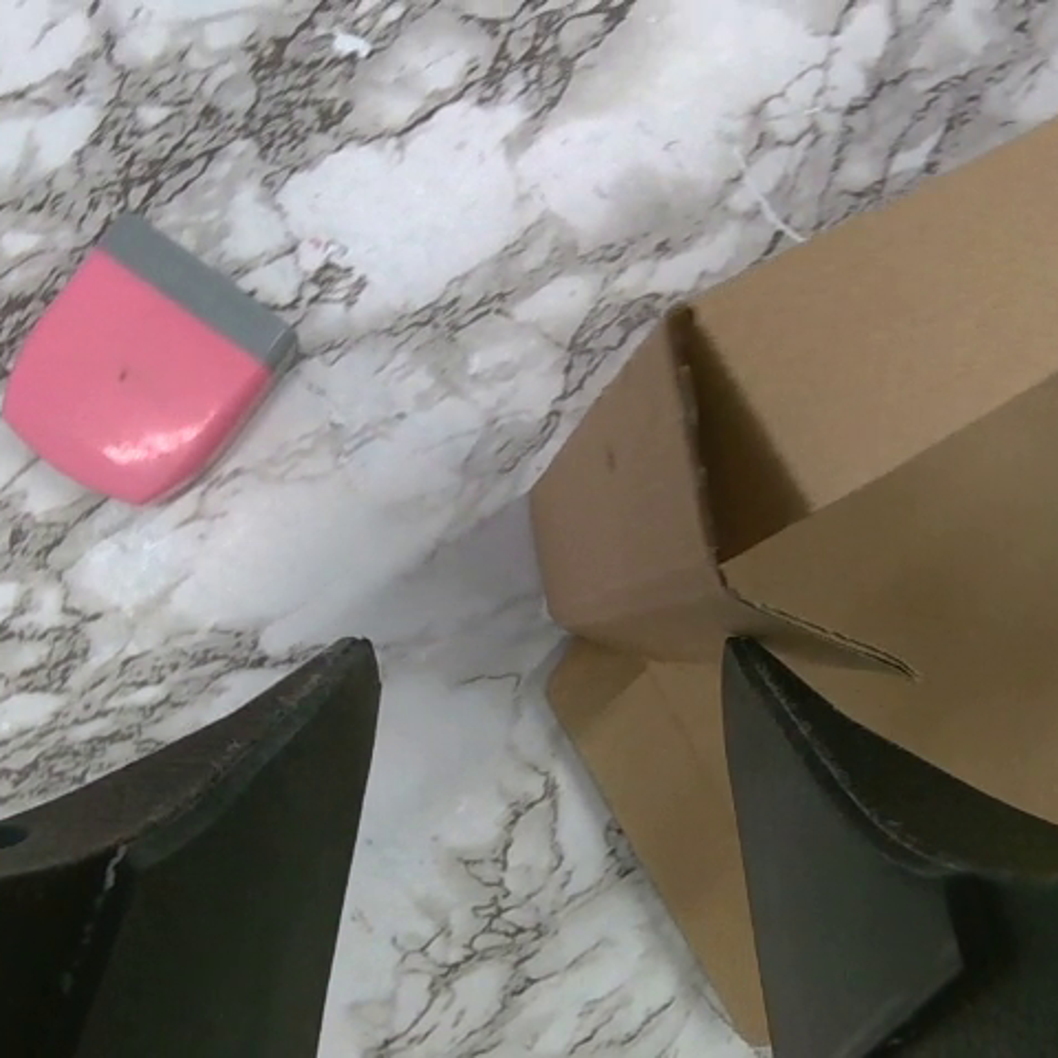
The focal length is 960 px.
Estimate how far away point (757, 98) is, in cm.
25.6
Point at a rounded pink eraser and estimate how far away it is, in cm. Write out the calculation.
Location: (146, 382)
Opposite edges: (66, 474), (218, 271)
Size in pixels = √((218 - 66)² + (474 - 271)²) = 254 px
Actual size ≈ 5.2 cm
Depth = focal length · actual size / size in pixels = 960 · 5.2 / 254 = 19.7 cm
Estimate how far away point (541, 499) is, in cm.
22.6
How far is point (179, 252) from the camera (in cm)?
19.8
